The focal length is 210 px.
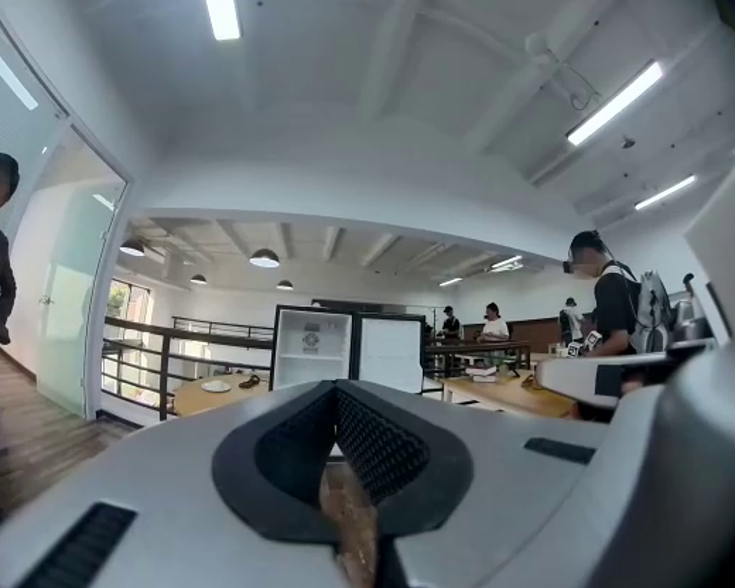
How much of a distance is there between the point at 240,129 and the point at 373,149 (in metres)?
1.523

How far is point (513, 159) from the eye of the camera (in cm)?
270.0

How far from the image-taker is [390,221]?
200.0cm

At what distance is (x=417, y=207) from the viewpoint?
212.1 cm

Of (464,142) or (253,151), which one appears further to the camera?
(464,142)

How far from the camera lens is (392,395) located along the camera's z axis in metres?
0.097

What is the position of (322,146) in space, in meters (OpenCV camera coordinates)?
(-0.427, -1.568, 1.944)

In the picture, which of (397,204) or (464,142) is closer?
(397,204)

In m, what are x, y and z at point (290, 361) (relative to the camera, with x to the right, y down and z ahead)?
(-0.431, 0.392, 1.154)

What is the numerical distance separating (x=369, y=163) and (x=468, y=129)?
1.627 meters

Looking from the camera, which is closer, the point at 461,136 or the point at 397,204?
the point at 397,204

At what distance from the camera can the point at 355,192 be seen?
6.399 ft

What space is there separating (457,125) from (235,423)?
344.5cm

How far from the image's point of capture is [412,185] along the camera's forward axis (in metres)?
2.148

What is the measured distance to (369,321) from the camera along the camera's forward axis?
3.545ft

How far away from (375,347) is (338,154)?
1969 mm

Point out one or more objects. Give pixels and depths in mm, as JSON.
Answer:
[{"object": "fridge", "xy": [314, 348], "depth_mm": 1212}]

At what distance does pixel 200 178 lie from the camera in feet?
5.071
